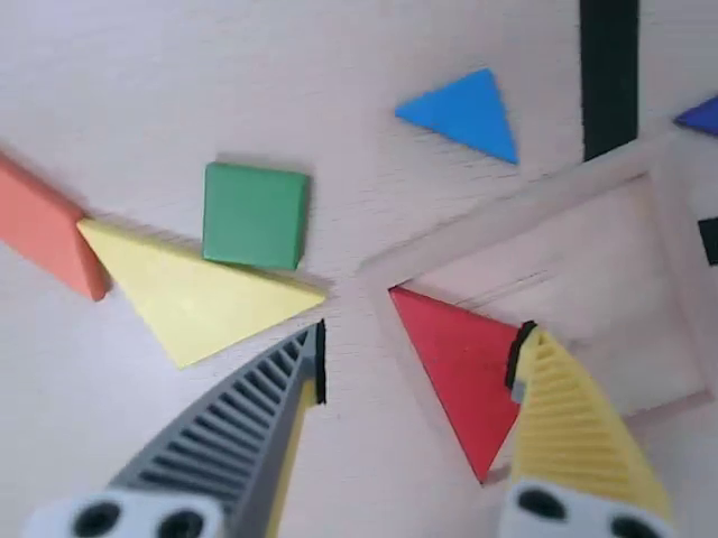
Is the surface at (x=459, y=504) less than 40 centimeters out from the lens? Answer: Yes.
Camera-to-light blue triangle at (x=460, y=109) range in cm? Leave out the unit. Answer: 16.6
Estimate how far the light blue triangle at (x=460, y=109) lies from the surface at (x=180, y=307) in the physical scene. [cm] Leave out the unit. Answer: 12.7
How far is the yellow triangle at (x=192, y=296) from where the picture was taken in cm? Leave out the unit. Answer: 19.6
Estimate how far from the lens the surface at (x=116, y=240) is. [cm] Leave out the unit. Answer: 18.5
